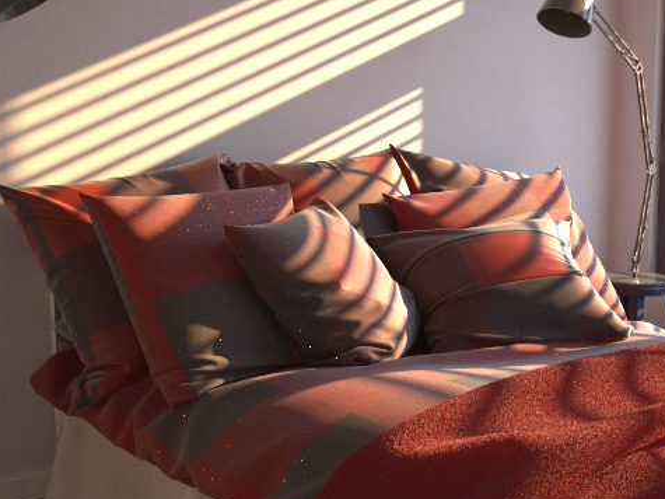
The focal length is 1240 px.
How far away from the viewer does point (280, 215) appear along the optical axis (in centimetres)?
369

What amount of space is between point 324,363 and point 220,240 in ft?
1.44

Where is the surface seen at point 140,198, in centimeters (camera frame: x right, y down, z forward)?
(-51, -14, 335)

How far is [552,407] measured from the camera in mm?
2634

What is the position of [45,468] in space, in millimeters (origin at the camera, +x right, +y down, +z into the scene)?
(-873, 669, 3835)

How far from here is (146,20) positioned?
12.7 ft

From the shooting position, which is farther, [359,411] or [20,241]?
[20,241]

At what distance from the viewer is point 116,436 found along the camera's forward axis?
326cm

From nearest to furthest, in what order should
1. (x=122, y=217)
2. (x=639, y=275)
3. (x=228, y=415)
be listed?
(x=228, y=415), (x=122, y=217), (x=639, y=275)

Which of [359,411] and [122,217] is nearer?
[359,411]

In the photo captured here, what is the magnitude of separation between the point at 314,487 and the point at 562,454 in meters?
0.62

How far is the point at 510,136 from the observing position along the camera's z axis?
15.8 feet

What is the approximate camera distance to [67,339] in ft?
12.2

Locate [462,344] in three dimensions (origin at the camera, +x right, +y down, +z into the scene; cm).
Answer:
(36, 26, 342)

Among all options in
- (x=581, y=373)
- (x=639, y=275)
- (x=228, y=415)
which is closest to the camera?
(x=581, y=373)

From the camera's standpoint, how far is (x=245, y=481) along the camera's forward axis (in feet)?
9.19

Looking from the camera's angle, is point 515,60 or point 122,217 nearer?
point 122,217

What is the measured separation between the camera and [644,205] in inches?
186

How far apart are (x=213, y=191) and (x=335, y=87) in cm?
77

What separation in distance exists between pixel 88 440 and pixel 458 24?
6.72ft

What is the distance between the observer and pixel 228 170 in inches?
153

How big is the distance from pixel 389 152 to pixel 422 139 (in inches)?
13.5

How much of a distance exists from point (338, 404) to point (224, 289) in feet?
1.83
